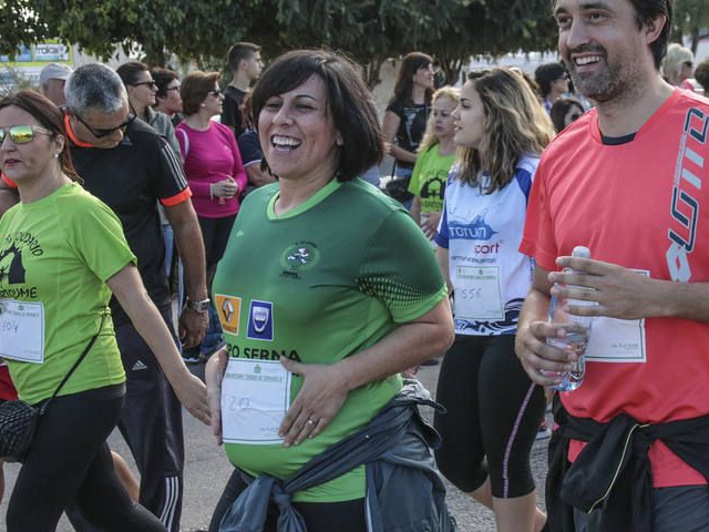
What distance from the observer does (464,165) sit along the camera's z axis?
4.64 m

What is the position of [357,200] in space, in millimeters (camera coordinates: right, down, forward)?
(7, -167, 2760)

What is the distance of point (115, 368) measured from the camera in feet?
12.5

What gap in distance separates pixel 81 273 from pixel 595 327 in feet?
6.17

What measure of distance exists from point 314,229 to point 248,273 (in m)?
0.21

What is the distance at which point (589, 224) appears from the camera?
260 centimetres

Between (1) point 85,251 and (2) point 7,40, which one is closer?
(1) point 85,251

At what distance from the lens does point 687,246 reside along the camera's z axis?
2468 millimetres

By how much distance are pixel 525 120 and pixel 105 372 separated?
205 cm

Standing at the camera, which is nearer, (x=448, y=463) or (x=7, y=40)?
(x=448, y=463)

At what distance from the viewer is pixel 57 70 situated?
733 cm

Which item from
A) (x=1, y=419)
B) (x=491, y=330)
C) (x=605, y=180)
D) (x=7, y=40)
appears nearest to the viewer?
(x=605, y=180)

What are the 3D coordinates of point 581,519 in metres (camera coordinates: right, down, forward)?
(0.56, 0.62, 2.69)

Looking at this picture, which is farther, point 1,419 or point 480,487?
point 480,487

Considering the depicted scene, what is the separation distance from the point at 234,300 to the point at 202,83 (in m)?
5.79

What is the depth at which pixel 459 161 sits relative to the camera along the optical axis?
4.73m

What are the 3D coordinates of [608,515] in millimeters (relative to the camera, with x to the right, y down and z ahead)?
(605, 595, 2590)

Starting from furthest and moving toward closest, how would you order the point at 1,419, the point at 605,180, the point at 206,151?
the point at 206,151 → the point at 1,419 → the point at 605,180

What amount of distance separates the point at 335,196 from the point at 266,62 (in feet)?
48.4

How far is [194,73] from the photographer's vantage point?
873 centimetres

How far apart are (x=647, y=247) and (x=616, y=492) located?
584 millimetres

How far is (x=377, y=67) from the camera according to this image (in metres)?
18.0

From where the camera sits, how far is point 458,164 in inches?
186
